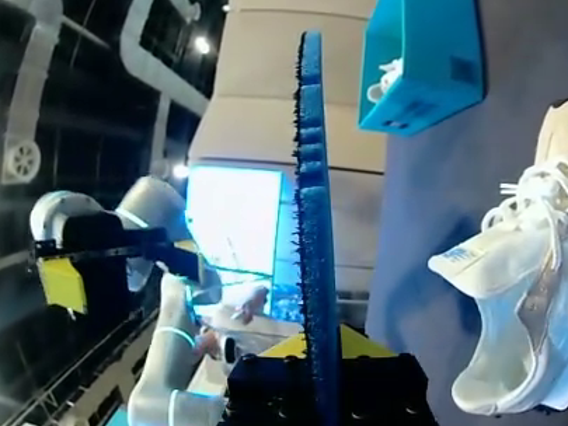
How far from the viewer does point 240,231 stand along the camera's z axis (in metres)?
1.99

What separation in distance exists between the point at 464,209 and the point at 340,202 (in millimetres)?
1659

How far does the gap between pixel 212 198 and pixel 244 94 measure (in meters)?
0.95

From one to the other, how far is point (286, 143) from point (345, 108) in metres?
0.58

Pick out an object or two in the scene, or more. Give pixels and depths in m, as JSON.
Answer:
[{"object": "shoe", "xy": [546, 266], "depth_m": 0.133}]

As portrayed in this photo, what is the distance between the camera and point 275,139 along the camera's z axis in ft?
6.94

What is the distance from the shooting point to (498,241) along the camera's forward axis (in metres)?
0.15

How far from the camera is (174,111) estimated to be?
551.1 centimetres

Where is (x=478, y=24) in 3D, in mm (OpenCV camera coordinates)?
(311, -326, 340)

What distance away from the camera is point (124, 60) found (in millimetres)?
3969

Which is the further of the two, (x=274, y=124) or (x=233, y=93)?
(x=233, y=93)

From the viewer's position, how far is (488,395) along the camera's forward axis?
16.3 cm

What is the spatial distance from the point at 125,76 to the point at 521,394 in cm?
554.5

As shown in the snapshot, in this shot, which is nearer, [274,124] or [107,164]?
[274,124]

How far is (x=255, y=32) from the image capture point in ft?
7.21

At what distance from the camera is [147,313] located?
5.69 meters

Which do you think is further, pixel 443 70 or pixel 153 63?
pixel 153 63

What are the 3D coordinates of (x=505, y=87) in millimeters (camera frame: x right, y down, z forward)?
(298, -179, 296)
